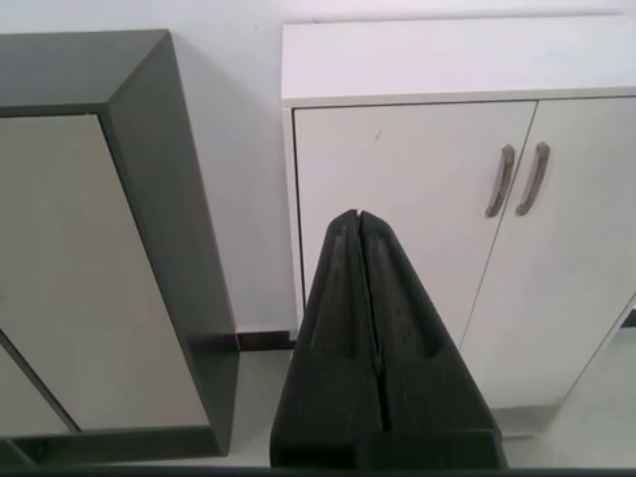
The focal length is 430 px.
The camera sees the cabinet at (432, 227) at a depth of 564 mm.
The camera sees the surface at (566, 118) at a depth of 482 mm.
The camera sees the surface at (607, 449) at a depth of 948 mm.
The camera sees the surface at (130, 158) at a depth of 505 mm.
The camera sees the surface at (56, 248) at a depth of 556 mm.
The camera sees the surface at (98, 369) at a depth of 720 mm.
